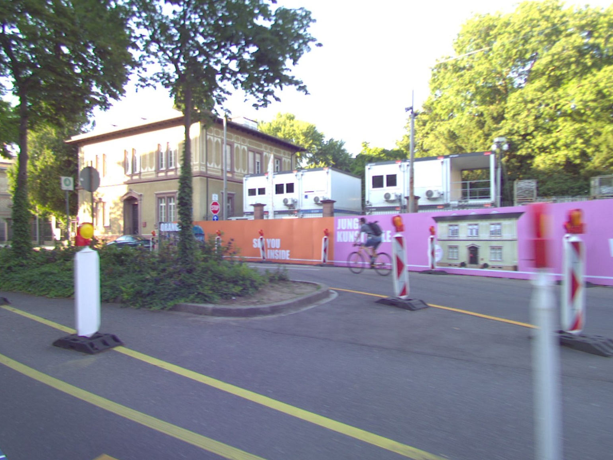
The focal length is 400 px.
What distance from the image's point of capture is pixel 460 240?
41.8 ft

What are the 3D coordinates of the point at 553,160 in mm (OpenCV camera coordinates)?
(17410, -4778, 29338)

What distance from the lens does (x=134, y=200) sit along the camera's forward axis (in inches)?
1383

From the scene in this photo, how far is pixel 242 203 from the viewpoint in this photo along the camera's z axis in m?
35.2

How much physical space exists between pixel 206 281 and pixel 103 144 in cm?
3536

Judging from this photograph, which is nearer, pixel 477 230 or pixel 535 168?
pixel 477 230

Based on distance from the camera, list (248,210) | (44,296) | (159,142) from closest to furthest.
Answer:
(44,296), (248,210), (159,142)

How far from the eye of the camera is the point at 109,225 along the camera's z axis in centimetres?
3596

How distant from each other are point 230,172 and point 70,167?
64.5ft

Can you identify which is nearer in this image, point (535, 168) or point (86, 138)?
point (535, 168)

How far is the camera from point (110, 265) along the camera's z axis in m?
9.97

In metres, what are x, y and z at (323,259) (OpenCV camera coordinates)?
(0.67, 1.15, 16.19)

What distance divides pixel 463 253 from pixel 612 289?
13.4 feet

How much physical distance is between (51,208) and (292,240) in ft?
108

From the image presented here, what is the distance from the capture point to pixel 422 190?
2433cm

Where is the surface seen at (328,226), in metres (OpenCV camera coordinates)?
(0.90, -0.14, 16.51)

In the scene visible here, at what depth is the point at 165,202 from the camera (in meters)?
32.3

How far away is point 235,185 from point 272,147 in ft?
24.4

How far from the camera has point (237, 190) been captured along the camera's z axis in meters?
34.6

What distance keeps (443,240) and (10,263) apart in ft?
41.4

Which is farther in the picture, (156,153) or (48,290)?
(156,153)

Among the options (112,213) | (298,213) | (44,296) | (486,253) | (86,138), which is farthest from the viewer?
(86,138)

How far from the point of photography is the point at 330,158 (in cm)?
5972
